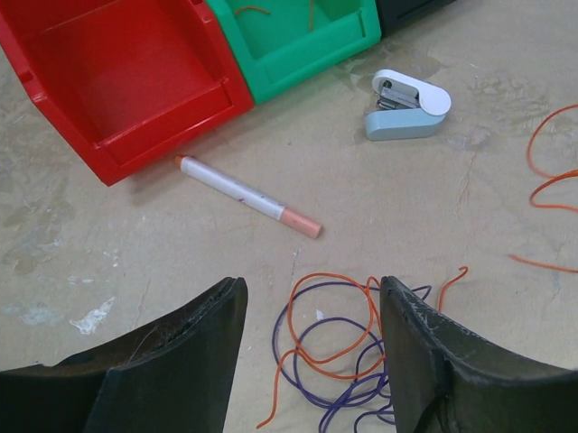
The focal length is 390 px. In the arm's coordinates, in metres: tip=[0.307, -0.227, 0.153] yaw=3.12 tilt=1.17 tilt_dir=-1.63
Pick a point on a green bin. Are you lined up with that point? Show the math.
Green bin: pixel (284, 51)
Spot straight below the gripper: (303, 319)
Gap right in the picture ≈ -0.019 m
Gap up in the picture ≈ 0.187 m
Picture right, in the arm's axes = (cos(yaw), sin(yaw)) = (cos(3.12), sin(3.12)) = (-1.000, 0.022)
Picture up, in the arm's axes = (-sin(yaw), cos(yaw)) = (-0.022, -1.000)
Move = gap right · picture right + gap up · picture up = -0.019 · (-1.000, 0.022) + 0.187 · (-0.022, -1.000) = (0.015, -0.187) m
Target = tip + move = (0.307, -0.227) + (0.015, -0.187) = (0.322, -0.414) m
Distance to move = √(0.015² + (-0.187)²) = 0.188 m
Lined up (within 0.02 m)? 0.188 ≥ 0.02, so no
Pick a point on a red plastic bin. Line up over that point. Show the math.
Red plastic bin: pixel (125, 65)
Spot straight below the gripper: (303, 319)
Gap right in the picture ≈ -0.153 m
Gap up in the picture ≈ 0.203 m
Picture right, in the arm's axes = (cos(yaw), sin(yaw)) = (cos(3.12), sin(3.12)) = (-1.000, 0.022)
Picture up, in the arm's axes = (-sin(yaw), cos(yaw)) = (-0.022, -1.000)
Move = gap right · picture right + gap up · picture up = -0.153 · (-1.000, 0.022) + 0.203 · (-0.022, -1.000) = (0.149, -0.206) m
Target = tip + move = (0.307, -0.227) + (0.149, -0.206) = (0.456, -0.433) m
Distance to move = √(0.149² + (-0.206)²) = 0.254 m
Lined up before moving (within 0.02 m)? 0.254 ≥ 0.02, so no
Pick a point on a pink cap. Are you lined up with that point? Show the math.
Pink cap: pixel (295, 220)
Spot straight below the gripper: (303, 319)
Gap right in the picture ≈ -0.008 m
Gap up in the picture ≈ 0.071 m
Picture right, in the arm's axes = (cos(yaw), sin(yaw)) = (cos(3.12), sin(3.12)) = (-1.000, 0.022)
Picture up, in the arm's axes = (-sin(yaw), cos(yaw)) = (-0.022, -1.000)
Move = gap right · picture right + gap up · picture up = -0.008 · (-1.000, 0.022) + 0.071 · (-0.022, -1.000) = (0.006, -0.071) m
Target = tip + move = (0.307, -0.227) + (0.006, -0.071) = (0.313, -0.298) m
Distance to move = √(0.006² + (-0.071)²) = 0.071 m
Lined up (within 0.02 m)? 0.071 ≥ 0.02, so no
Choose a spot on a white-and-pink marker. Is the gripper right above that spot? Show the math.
White-and-pink marker: pixel (191, 167)
Spot straight below the gripper: (303, 319)
Gap right in the picture ≈ -0.086 m
Gap up in the picture ≈ 0.109 m
Picture right, in the arm's axes = (cos(yaw), sin(yaw)) = (cos(3.12), sin(3.12)) = (-1.000, 0.022)
Picture up, in the arm's axes = (-sin(yaw), cos(yaw)) = (-0.022, -1.000)
Move = gap right · picture right + gap up · picture up = -0.086 · (-1.000, 0.022) + 0.109 · (-0.022, -1.000) = (0.084, -0.111) m
Target = tip + move = (0.307, -0.227) + (0.084, -0.111) = (0.391, -0.338) m
Distance to move = √(0.084² + (-0.111)²) = 0.139 m
Lined up (within 0.02 m)? 0.139 ≥ 0.02, so no
